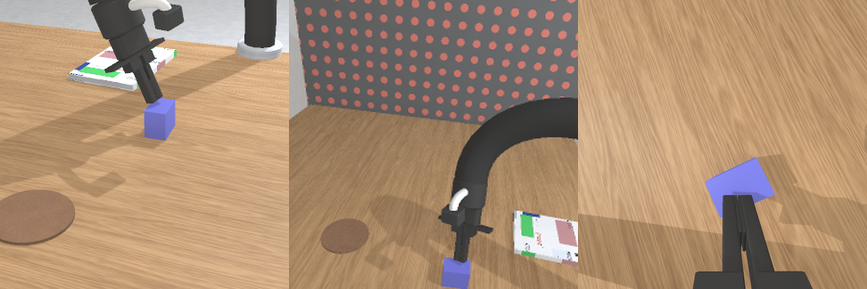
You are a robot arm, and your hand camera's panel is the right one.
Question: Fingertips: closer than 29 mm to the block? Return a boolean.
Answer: true

